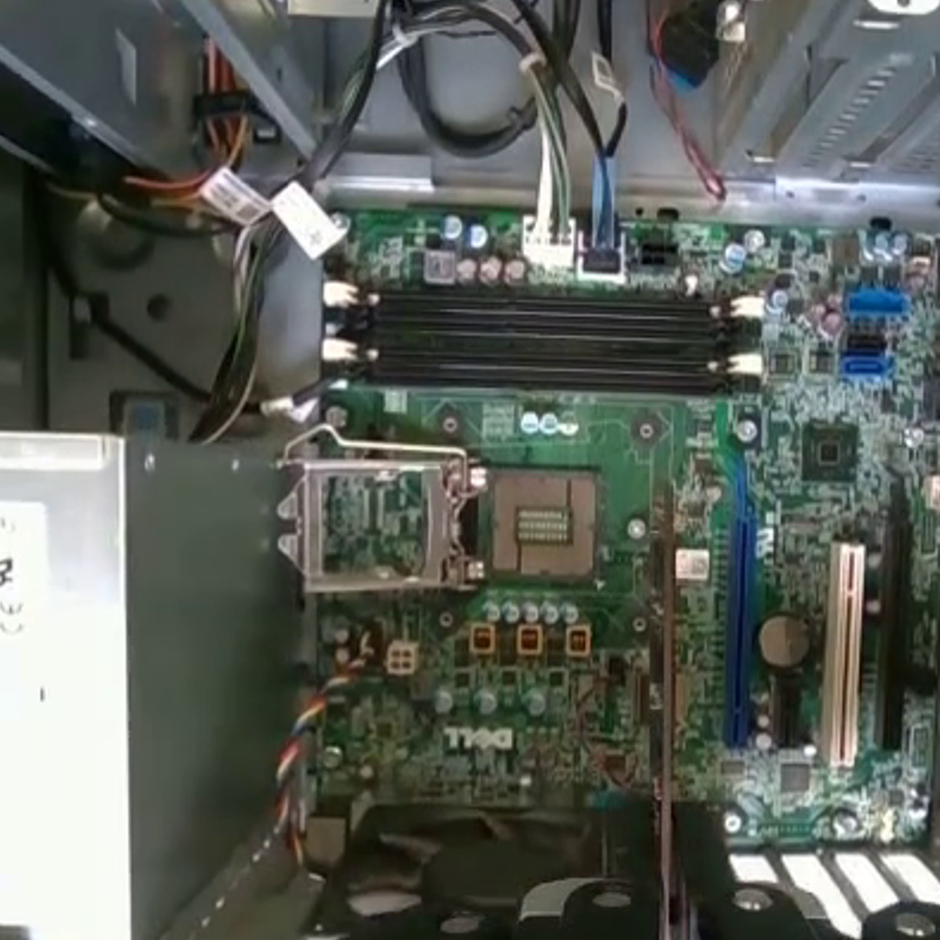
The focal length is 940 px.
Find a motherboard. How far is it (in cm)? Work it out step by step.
Position in the image: (691, 422)
Endpoints: (632, 789), (650, 222)
Size in pixels = √((650 - 632)² + (789 - 222)²) = 567 px
True size ≈ 21.8 cm
Distance from the camera = focal length × true size / size in pixels = 940 × 21.8 / 567 = 36.1 cm
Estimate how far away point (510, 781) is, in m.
0.371
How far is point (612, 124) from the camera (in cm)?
35.6
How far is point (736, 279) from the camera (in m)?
0.357
